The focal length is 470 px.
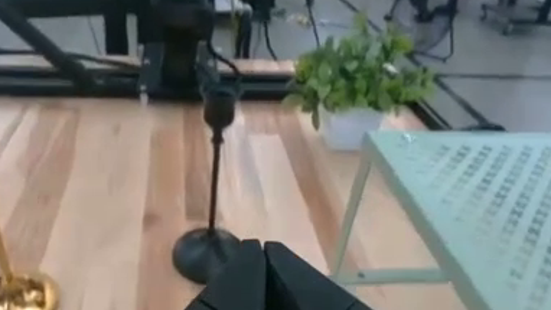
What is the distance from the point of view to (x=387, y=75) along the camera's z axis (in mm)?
567

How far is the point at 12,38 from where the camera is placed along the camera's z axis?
762mm

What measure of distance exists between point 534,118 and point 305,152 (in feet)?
8.925

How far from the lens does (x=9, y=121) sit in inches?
23.69

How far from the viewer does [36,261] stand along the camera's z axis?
39.7 cm

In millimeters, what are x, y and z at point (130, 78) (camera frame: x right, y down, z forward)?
(-228, -120, 723)

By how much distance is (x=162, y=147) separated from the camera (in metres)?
0.592

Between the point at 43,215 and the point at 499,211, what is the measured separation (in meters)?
0.400

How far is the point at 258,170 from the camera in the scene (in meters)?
0.575

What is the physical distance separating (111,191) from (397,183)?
32.5 cm

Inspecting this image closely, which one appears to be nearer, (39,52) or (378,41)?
(378,41)

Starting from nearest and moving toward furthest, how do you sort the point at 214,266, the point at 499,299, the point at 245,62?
the point at 499,299 → the point at 214,266 → the point at 245,62

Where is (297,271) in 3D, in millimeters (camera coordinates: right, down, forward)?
(4, 21, 86)

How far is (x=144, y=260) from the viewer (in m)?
0.419

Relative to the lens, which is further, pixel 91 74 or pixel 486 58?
pixel 486 58

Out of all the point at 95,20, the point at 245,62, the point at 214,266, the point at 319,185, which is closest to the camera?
the point at 214,266

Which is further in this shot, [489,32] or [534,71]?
[489,32]

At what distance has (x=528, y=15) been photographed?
14.960ft

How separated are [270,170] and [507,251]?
35.0 centimetres

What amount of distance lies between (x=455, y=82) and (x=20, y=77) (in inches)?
120.89

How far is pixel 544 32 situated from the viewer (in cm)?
456.8

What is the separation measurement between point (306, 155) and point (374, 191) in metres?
0.101

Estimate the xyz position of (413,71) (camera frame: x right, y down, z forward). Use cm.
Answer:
(16.1, -9.9, 59.0)
